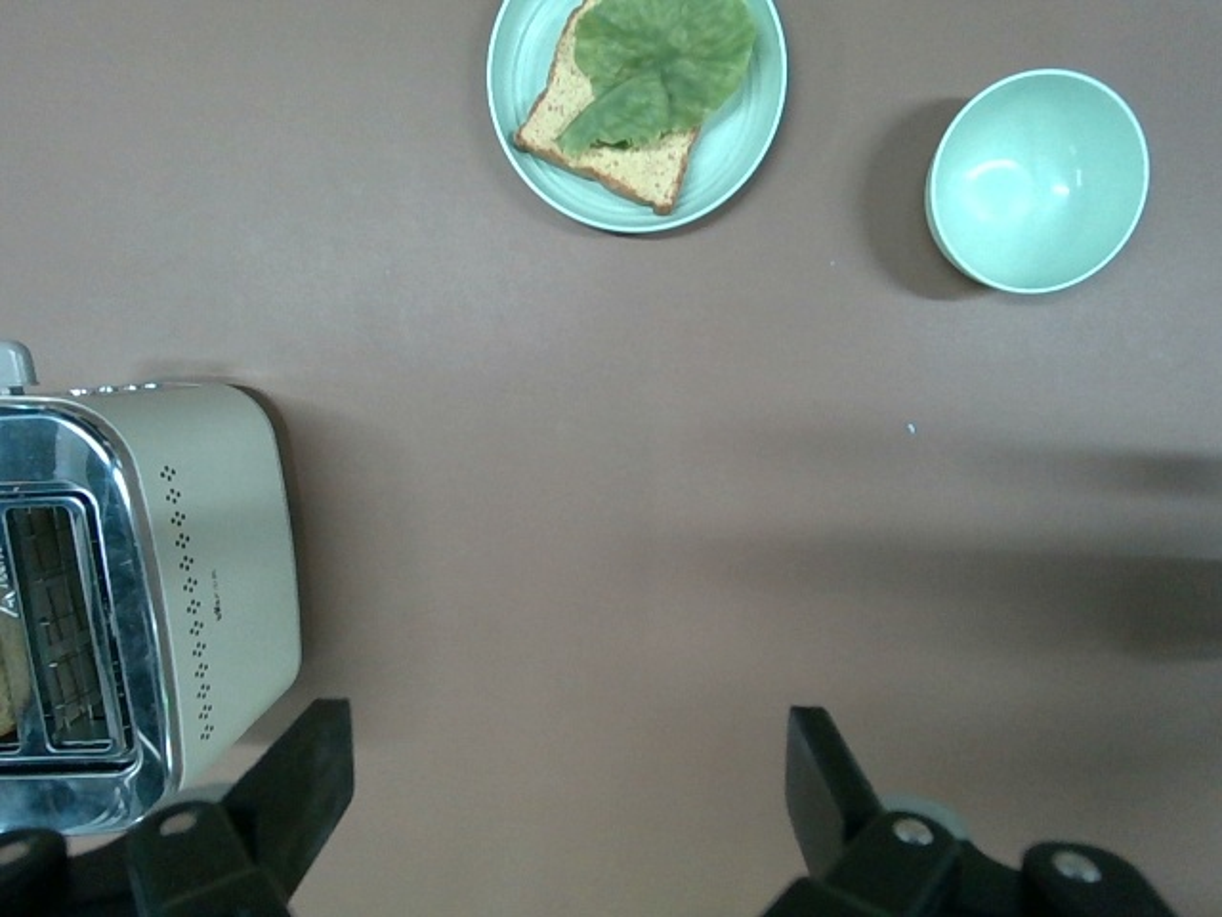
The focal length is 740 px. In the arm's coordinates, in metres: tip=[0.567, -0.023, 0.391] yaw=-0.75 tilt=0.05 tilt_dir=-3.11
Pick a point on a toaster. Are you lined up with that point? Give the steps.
Toaster: pixel (201, 575)
Going straight down, the gripper lands at: (621, 485)
Offset right in the image ≈ -0.247 m
Offset up in the image ≈ -0.030 m
Image right, in the arm's axes = (cos(yaw), sin(yaw)) = (cos(-0.75), sin(-0.75)) = (0.732, -0.682)
Image up, in the arm's axes = (-sin(yaw), cos(yaw)) = (0.682, 0.732)
Move = offset right × image right + offset up × image up = -0.247 × (0.732, -0.682) + (-0.030) × (0.682, 0.732) = (-0.201, 0.146) m
Goal = tip + move = (0.567, -0.023) + (-0.201, 0.146) = (0.366, 0.123) m
Distance to move = √((-0.201)² + 0.146²) = 0.248 m
Lined up (within 0.02 m)? 0.248 ≥ 0.02, so no
